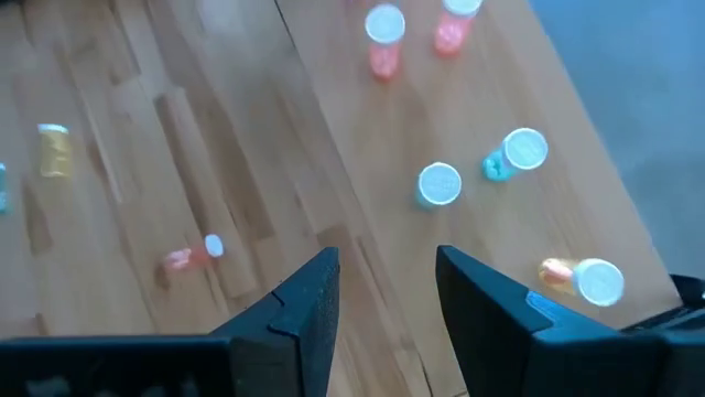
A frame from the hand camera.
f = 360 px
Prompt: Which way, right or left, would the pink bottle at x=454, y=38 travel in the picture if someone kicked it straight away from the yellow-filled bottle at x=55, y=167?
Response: right

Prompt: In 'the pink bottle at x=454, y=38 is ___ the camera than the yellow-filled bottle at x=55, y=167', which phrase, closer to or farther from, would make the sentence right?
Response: closer to

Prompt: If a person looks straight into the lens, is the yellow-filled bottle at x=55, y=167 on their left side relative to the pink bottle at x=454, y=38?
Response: no

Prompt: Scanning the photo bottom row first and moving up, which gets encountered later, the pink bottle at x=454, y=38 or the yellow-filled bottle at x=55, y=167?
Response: the pink bottle

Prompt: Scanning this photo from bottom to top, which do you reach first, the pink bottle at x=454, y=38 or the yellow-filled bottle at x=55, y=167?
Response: the yellow-filled bottle

